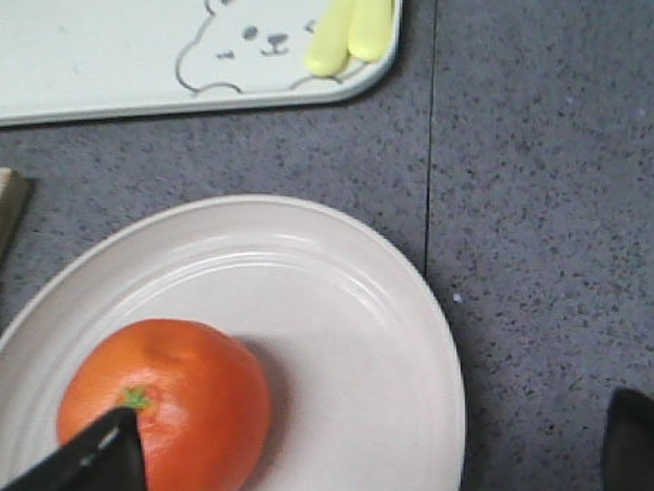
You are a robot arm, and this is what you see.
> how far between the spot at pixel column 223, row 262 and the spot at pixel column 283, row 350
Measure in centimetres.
5.3 centimetres
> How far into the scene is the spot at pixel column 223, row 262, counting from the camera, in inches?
12.4 inches
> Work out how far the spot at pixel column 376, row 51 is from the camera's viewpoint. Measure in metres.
0.355 metres
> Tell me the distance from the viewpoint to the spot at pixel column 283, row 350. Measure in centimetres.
28.9 centimetres
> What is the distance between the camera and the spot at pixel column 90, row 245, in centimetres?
35.3 centimetres
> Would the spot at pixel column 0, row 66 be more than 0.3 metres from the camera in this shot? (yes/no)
yes
